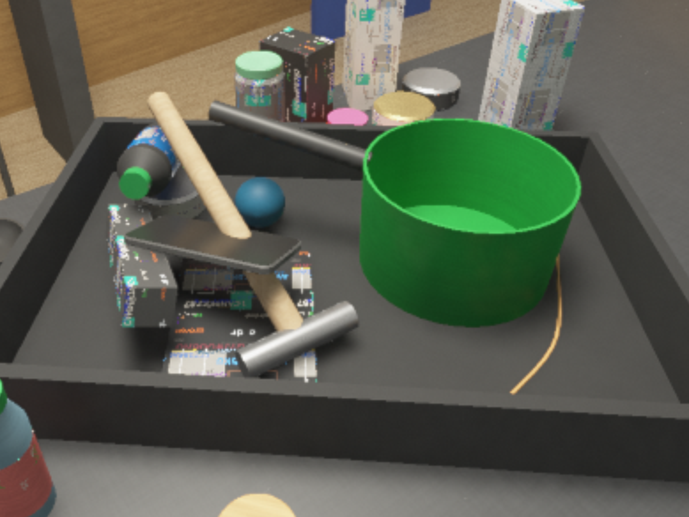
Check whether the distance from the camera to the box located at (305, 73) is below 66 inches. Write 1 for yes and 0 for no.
1
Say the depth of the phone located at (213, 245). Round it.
Roughly 23 inches.
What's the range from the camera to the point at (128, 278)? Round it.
Roughly 21 inches.
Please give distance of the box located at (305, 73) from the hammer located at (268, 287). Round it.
Roughly 15 inches.
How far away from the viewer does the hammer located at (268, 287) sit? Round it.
Roughly 23 inches.
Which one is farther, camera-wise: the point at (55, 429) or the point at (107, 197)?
The point at (107, 197).
